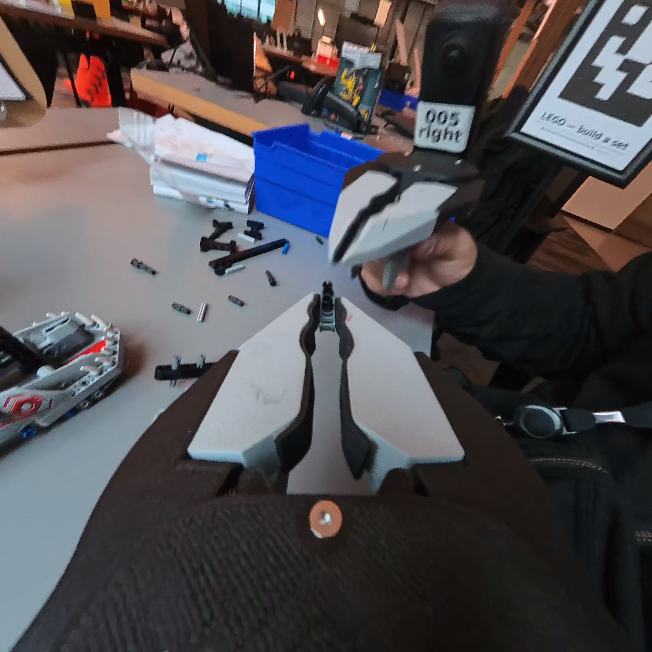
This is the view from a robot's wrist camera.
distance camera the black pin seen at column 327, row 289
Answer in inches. 6 inches
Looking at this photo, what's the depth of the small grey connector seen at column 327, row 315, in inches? 5 inches
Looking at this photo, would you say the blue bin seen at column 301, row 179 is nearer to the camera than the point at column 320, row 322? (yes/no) no
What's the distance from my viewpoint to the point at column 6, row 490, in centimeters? 14 centimeters
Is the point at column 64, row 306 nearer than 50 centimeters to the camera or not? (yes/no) yes
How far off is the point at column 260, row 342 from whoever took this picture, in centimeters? 10 centimeters
